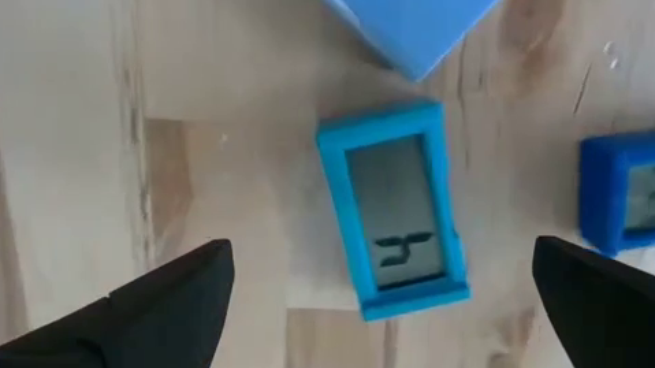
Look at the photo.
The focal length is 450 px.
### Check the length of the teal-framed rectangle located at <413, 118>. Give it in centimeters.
6.1 centimeters.

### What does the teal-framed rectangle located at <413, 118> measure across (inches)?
About 1.3 inches across.

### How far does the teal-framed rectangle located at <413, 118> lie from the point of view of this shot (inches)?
Somewhere near 4.7 inches.

